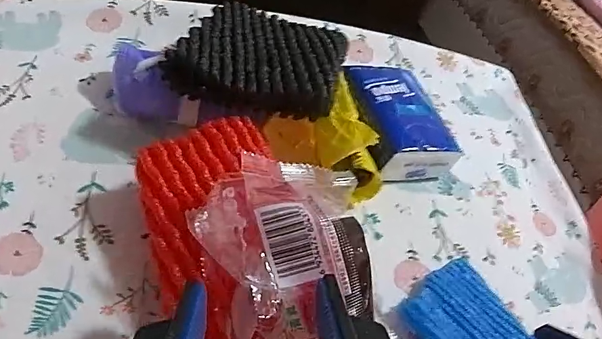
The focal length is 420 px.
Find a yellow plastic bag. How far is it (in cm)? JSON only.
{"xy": [335, 141], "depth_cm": 19.1}
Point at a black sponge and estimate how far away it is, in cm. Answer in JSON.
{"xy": [245, 58], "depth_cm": 18.7}
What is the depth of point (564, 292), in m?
0.20
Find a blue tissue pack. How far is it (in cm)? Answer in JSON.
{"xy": [414, 147], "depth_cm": 20.9}
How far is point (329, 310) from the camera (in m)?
0.10
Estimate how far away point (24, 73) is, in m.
0.21
